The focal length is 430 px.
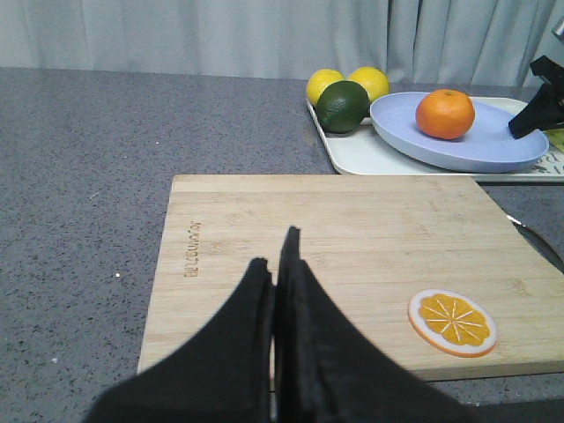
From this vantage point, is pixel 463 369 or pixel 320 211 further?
pixel 320 211

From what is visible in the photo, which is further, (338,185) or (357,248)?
(338,185)

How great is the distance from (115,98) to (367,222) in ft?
1.505

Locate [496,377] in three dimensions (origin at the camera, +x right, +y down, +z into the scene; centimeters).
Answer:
(13.9, 12.1, 28.4)

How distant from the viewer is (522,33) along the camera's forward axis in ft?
2.694

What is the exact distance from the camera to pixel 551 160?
57.2cm

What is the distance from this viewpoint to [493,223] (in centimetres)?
41.4

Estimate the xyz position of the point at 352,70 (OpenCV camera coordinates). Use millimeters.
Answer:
(130, -228, 816)

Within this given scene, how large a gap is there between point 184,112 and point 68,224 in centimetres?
28.7

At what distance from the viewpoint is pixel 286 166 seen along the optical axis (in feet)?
1.691

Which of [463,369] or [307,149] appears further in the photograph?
[307,149]

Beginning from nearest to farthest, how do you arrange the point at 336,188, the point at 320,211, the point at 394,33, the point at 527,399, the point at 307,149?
1. the point at 527,399
2. the point at 320,211
3. the point at 336,188
4. the point at 307,149
5. the point at 394,33

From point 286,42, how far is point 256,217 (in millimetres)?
473

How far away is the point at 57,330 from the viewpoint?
295mm

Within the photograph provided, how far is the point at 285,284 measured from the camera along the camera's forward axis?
0.116 meters

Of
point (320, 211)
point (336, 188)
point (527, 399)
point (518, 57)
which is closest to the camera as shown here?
point (527, 399)

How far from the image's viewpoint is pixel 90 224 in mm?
396

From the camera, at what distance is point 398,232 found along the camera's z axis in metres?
0.389

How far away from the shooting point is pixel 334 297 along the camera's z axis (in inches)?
12.44

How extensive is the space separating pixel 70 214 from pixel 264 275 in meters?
0.354

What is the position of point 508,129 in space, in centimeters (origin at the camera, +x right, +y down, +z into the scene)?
(31.9, -8.9, 61.5)

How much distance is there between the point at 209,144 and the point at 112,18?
1.106 feet
